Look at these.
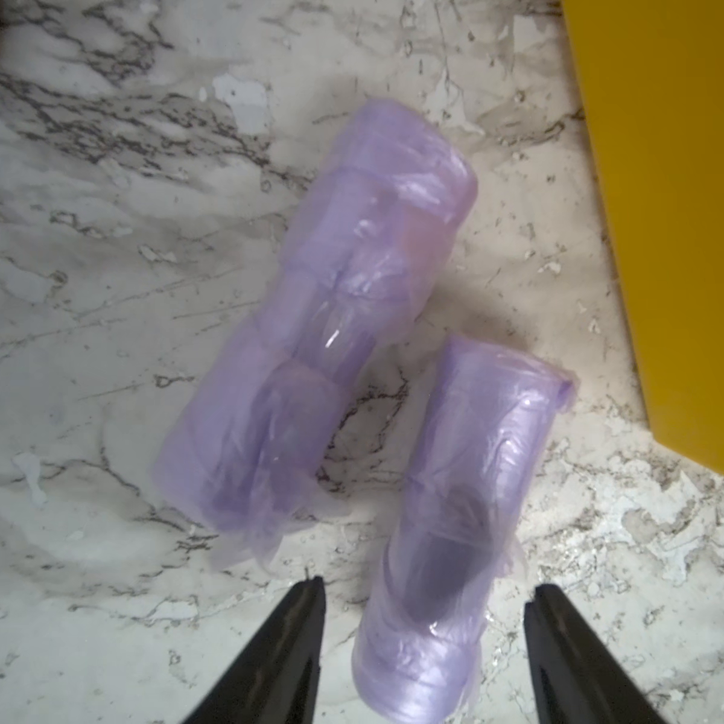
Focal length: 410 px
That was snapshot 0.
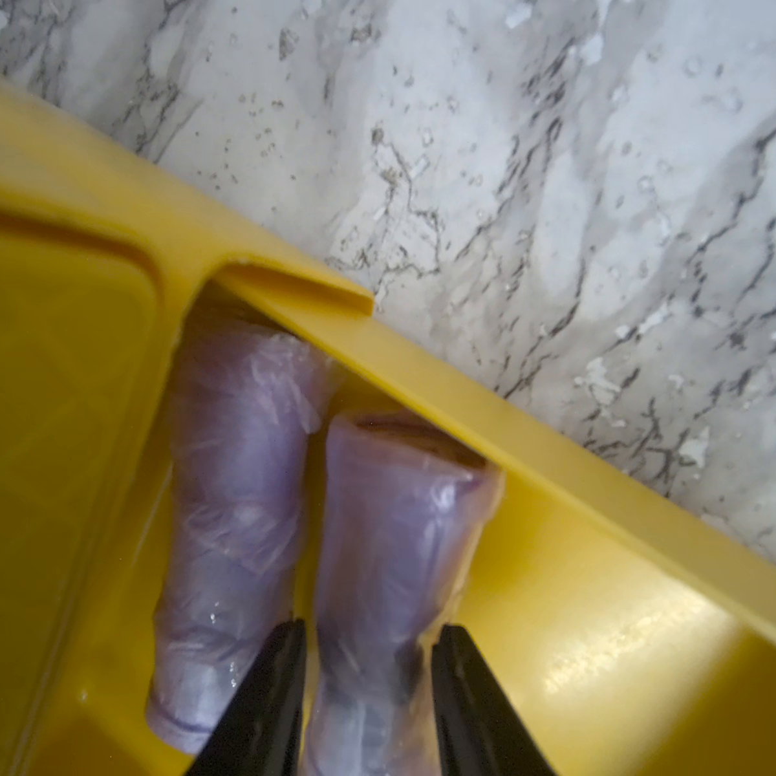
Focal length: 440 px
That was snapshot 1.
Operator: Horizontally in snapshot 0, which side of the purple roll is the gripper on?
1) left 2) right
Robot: 1
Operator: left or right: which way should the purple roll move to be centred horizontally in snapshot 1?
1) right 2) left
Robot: 1
